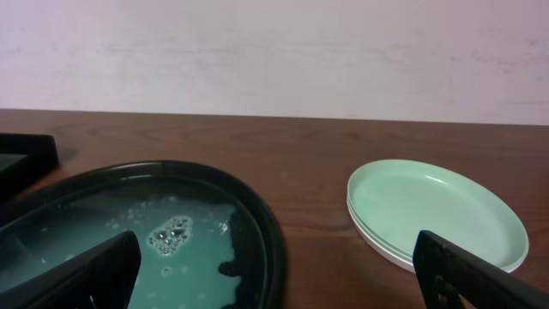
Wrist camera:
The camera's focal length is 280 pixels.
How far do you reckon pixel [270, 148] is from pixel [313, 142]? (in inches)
3.3 inches or so.
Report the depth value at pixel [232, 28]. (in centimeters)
Depth: 53.4 centimeters.
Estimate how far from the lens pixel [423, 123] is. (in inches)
Somewhere near 22.8 inches.
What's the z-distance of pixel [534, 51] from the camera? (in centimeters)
Roughly 49.3 centimeters from the viewpoint.
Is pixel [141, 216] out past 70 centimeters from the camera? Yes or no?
no
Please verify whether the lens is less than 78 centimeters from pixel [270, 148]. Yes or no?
yes
